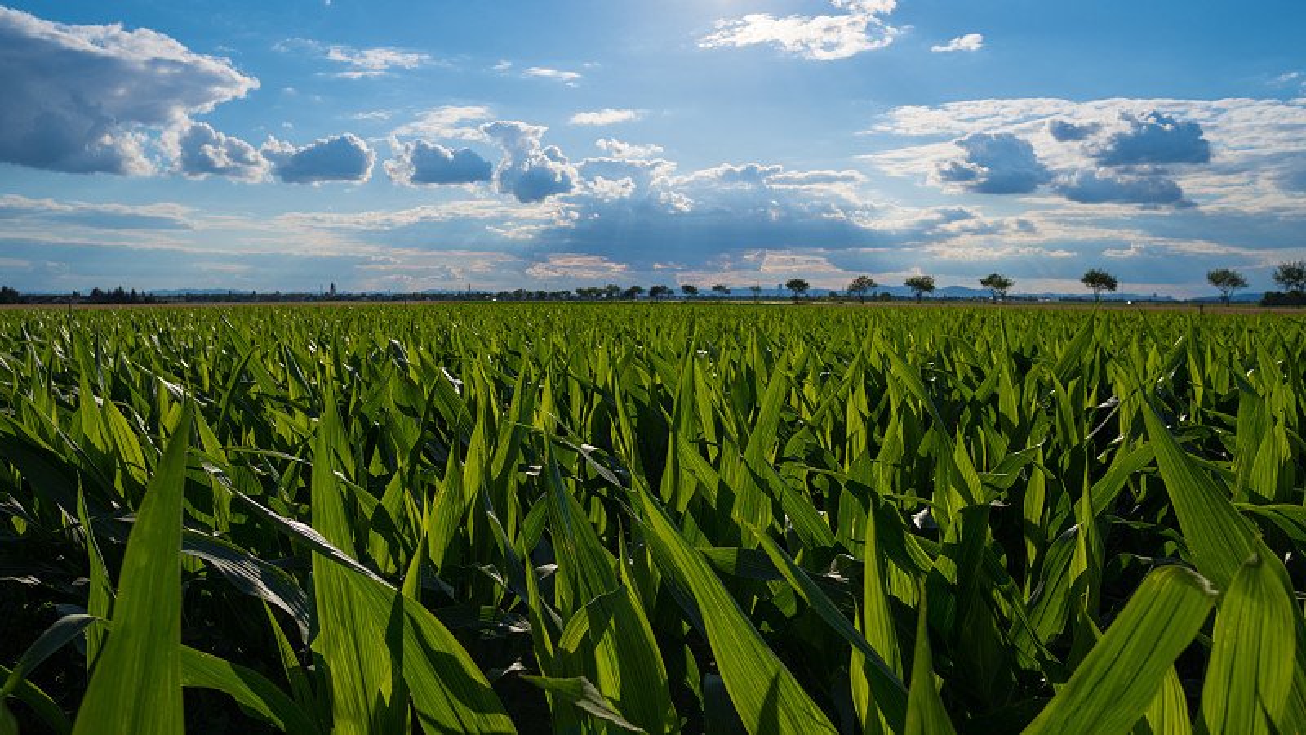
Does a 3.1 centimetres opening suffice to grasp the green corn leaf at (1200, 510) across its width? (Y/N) N
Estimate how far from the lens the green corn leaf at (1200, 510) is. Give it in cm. 99.8
